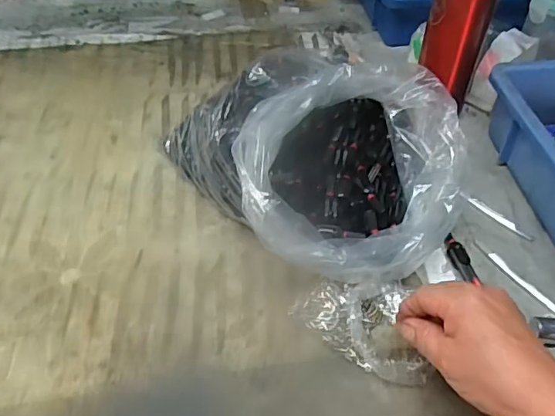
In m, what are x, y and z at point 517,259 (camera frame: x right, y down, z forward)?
(0.212, 0.046, 0.438)

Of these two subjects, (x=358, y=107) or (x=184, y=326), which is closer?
(x=184, y=326)

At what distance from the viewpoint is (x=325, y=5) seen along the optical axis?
722 millimetres

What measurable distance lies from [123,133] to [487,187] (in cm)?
37.5

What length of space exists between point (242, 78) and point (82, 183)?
0.18 meters

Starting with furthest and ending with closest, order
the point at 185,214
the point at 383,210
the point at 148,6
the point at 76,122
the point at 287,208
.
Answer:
1. the point at 148,6
2. the point at 76,122
3. the point at 185,214
4. the point at 383,210
5. the point at 287,208

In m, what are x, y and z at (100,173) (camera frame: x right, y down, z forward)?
(-0.164, -0.033, 0.501)

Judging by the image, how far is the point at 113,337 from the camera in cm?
39.0

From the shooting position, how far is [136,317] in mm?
401

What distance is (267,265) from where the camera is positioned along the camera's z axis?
0.43 meters

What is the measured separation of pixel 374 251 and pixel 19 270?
0.917 ft

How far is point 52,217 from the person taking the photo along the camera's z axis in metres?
0.47

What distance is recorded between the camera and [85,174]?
50.0 centimetres

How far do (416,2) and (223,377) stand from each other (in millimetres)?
469

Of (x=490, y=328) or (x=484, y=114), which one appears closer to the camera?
(x=490, y=328)

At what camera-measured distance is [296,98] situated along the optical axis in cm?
38.9

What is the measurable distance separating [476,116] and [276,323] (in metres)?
0.35

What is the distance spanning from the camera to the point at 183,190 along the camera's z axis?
1.606 feet

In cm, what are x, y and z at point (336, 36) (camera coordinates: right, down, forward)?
(7.6, -22.1, 66.2)

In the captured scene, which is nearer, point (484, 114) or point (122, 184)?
point (122, 184)

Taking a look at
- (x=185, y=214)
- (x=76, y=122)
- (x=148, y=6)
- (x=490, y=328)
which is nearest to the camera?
(x=490, y=328)

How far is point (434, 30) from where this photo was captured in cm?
49.6

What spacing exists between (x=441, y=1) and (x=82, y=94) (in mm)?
384
